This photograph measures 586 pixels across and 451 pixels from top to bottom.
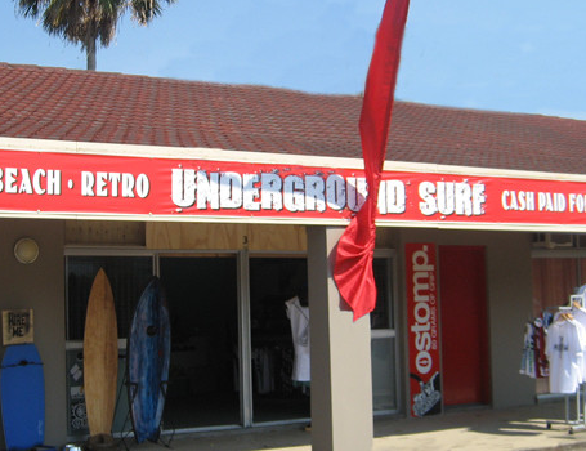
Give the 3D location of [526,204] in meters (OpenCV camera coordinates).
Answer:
(2.66, -0.24, 11.35)

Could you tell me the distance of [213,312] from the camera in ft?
54.1

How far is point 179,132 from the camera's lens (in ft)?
35.2

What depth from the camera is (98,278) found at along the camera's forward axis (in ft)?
36.8

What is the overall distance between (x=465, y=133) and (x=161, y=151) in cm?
783

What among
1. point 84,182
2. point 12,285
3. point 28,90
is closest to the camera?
point 84,182

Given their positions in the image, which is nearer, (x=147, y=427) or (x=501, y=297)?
(x=147, y=427)

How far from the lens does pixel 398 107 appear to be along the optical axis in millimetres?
17724

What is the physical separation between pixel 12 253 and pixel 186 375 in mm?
5819

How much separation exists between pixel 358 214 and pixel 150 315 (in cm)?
306

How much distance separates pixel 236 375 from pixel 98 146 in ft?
16.5

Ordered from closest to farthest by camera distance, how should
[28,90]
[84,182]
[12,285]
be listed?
[84,182], [12,285], [28,90]

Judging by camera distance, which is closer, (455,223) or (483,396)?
(455,223)

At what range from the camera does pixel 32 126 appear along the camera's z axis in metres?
9.69

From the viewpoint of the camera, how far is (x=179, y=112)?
41.3 feet

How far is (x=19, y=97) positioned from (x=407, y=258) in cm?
557

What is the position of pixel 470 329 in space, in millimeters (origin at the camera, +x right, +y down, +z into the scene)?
(2528, 1479, 14126)

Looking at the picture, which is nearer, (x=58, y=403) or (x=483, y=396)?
(x=58, y=403)

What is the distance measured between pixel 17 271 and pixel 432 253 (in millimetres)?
5827

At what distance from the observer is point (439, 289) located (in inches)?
543

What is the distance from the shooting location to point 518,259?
1446 centimetres

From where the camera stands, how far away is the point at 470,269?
14.2 metres

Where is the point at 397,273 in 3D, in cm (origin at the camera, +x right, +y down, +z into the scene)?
(142, 66, 1351)
